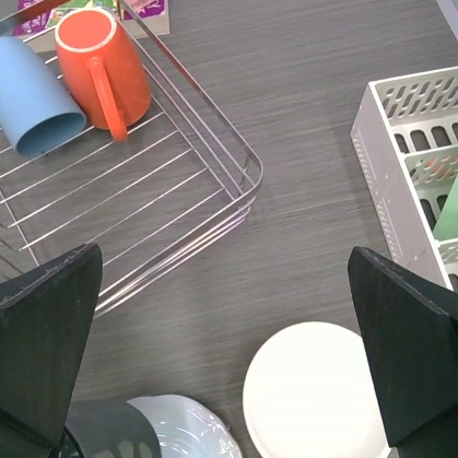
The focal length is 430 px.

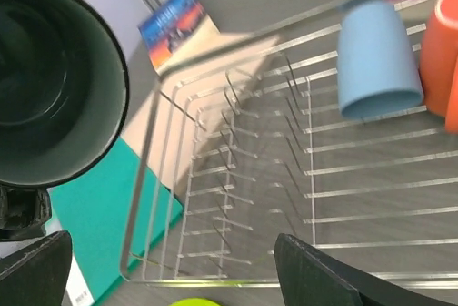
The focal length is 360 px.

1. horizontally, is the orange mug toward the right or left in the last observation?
right
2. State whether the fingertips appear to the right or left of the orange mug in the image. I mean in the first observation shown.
right
